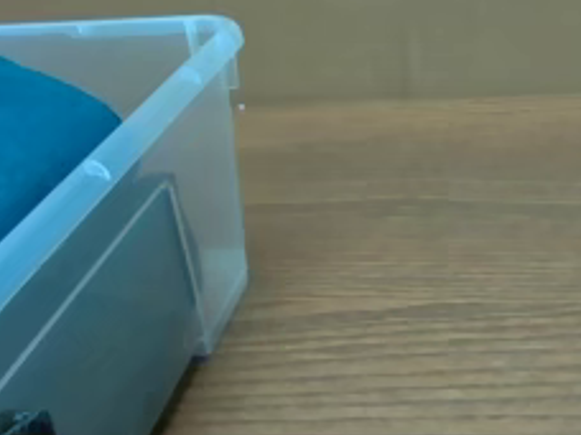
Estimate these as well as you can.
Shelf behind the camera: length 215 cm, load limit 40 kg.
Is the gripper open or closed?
Can't tell from this view
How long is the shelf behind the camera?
The shelf behind the camera is 215 cm long.
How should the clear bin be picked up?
Grip it firmly by the rim on opposite sides and keep it level so that nothing inside falls out.
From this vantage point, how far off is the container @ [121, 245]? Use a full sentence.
The camera sees the container @ [121, 245] at a depth of 31.7 centimeters.
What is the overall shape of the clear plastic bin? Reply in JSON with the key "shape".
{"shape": "rectangular box"}
